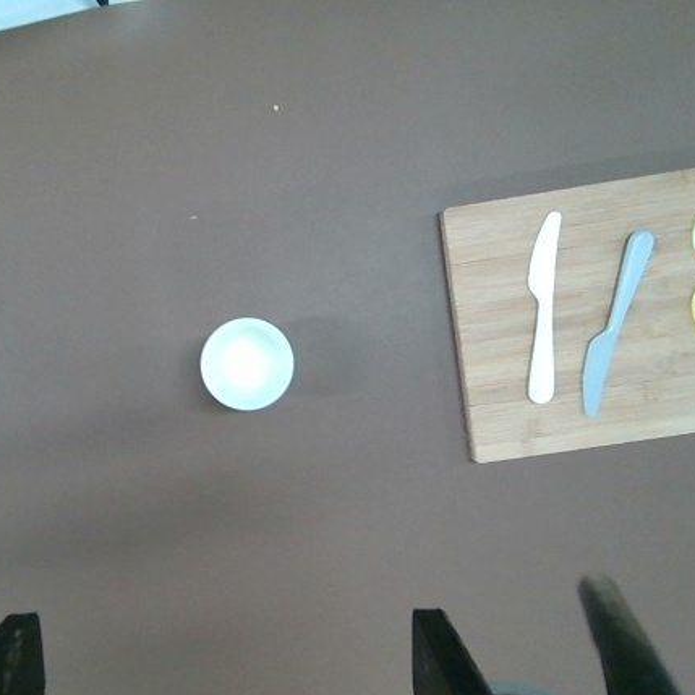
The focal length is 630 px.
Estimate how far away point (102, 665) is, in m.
0.626
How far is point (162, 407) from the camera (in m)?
0.605
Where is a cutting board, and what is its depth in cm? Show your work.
Location: (679, 381)
Opposite edges: (608, 182), (646, 438)
Apparent span = √((646 - 608)² + (438 - 182)²) = 259 px
Physical span ≈ 23.6 cm
Depth = focal length × physical span / apparent span = 630 × 23.6 / 259 = 57.4 cm
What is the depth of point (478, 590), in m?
0.603
